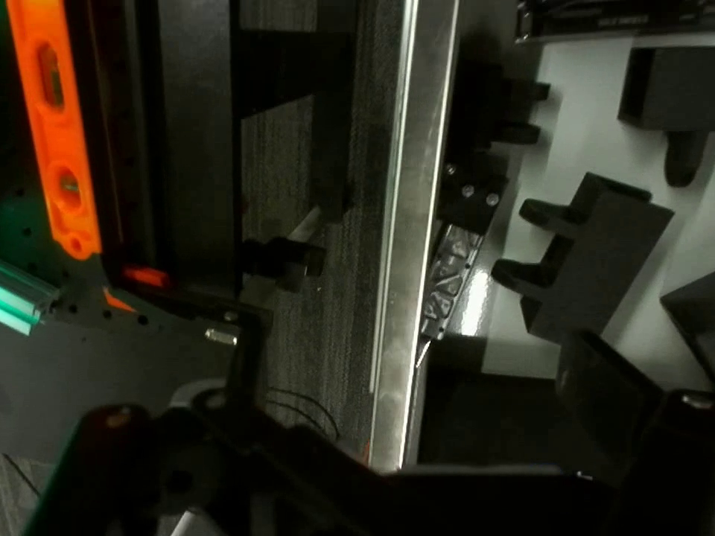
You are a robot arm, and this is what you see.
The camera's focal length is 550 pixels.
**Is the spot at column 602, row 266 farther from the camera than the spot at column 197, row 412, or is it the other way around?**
the spot at column 602, row 266

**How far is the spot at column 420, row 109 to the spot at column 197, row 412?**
around 14.5 cm

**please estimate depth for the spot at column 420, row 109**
around 20.9 cm

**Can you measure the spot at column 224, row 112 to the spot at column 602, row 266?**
around 20.4 cm

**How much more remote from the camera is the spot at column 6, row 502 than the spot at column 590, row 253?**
around 157.7 cm

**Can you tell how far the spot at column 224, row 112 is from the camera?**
around 29.3 cm

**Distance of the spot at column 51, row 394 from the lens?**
around 39.5 cm

